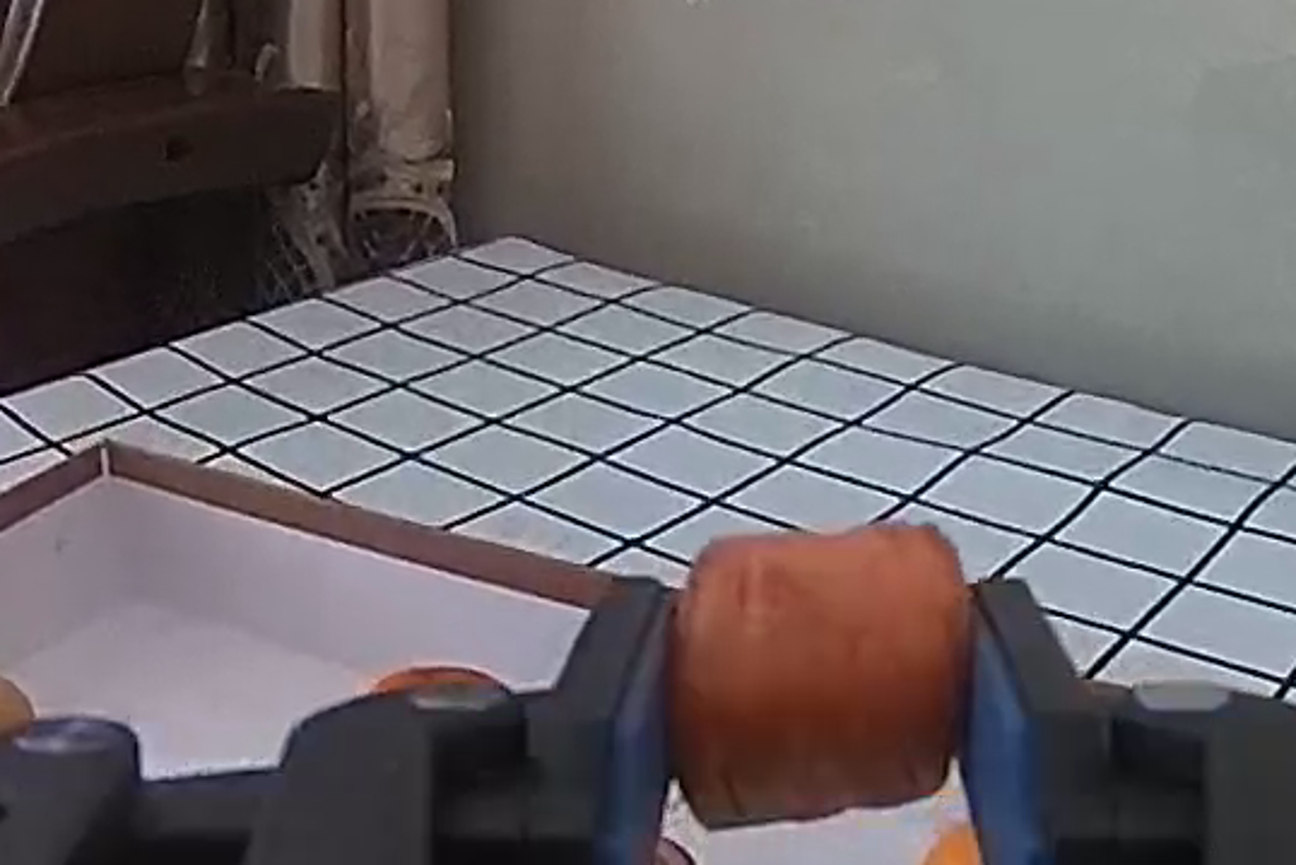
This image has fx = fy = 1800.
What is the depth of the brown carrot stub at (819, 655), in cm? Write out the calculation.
Physical size ≈ 2.1 cm
Opposite edges: (811, 536), (831, 812)
Apparent size = √((831 - 811)² + (812 - 536)²) = 277 px
Distance from the camera = focal length × physical size / apparent size = 1800 × 2.1 / 277 = 13.6 cm
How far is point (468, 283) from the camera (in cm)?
74.6
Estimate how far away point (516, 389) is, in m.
0.638
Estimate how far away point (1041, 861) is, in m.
0.095
